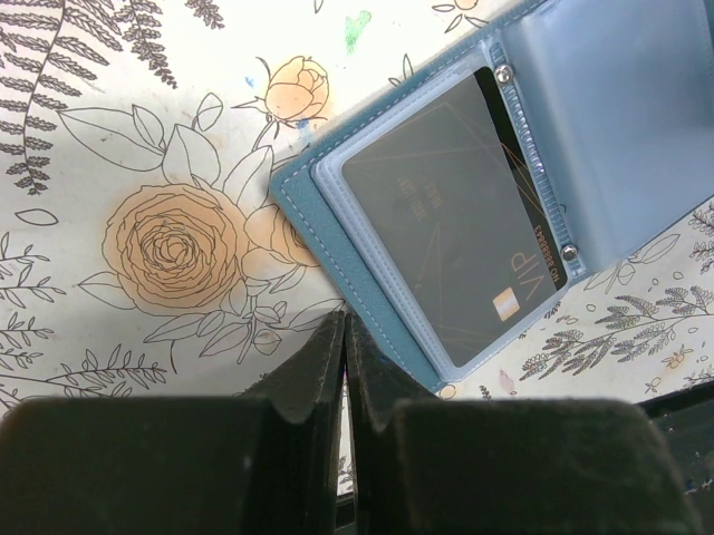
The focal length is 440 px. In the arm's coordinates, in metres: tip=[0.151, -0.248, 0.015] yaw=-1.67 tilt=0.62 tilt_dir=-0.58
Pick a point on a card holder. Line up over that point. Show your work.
Card holder: at (594, 64)
Going straight down, the gripper lands at: (341, 321)
Offset right in the image ≈ 0.078 m
Offset up in the image ≈ 0.083 m
Image right, in the arm's axes = (cos(yaw), sin(yaw)) = (cos(-1.67), sin(-1.67)) = (-0.099, -0.995)
Image up, in the arm's axes = (-sin(yaw), cos(yaw)) = (0.995, -0.099)
Move = offset right × image right + offset up × image up = 0.078 × (-0.099, -0.995) + 0.083 × (0.995, -0.099) = (0.075, -0.086) m
New position = tip + move = (0.151, -0.248) + (0.075, -0.086) = (0.226, -0.334) m
Length of the move = √(0.075² + (-0.086)²) = 0.114 m
Lined up to begin with (within 0.02 m)? 0.114 ≥ 0.02, so no
